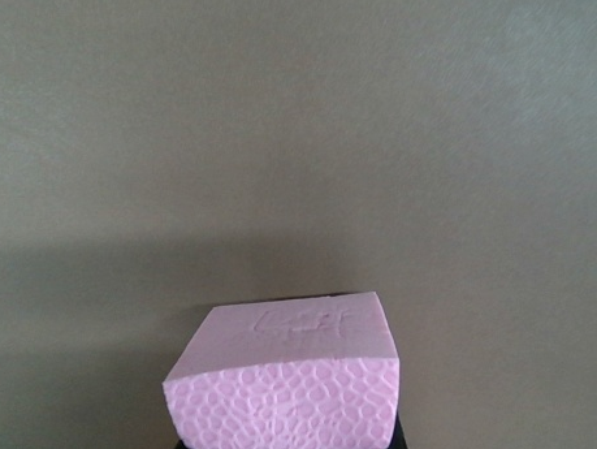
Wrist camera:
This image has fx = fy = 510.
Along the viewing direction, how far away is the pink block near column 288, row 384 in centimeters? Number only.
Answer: 12.1
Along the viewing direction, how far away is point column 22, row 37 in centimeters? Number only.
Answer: 20.4
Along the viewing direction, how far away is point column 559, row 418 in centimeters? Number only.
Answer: 19.9
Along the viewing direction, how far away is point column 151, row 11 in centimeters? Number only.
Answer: 19.7
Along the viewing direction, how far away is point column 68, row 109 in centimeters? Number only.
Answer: 20.5
